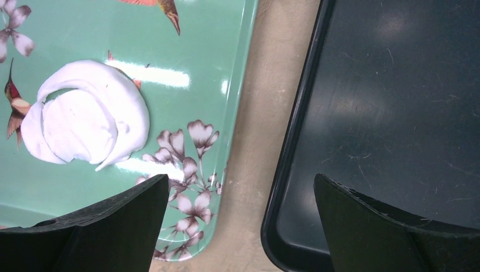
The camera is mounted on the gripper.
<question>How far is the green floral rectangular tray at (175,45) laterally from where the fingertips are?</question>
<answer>5.9 centimetres left.</answer>
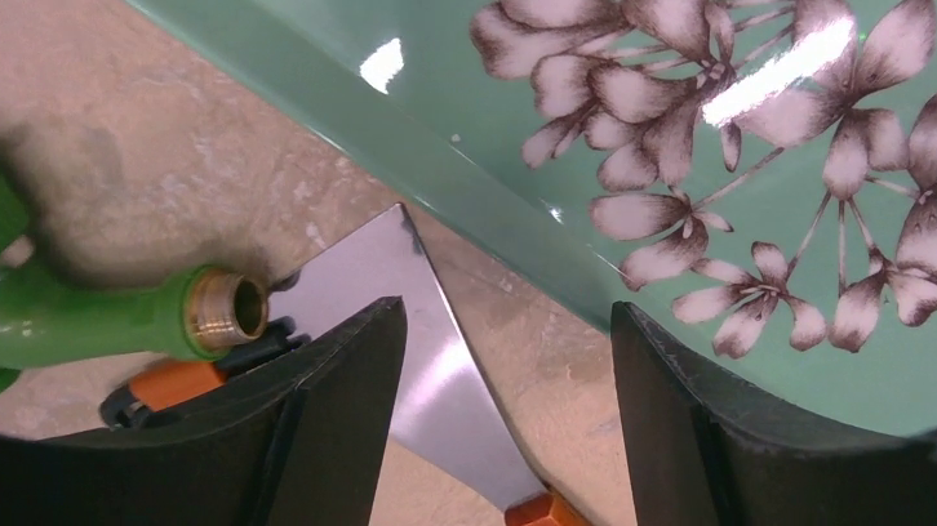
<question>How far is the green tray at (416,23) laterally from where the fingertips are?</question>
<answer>2.0 centimetres left.</answer>
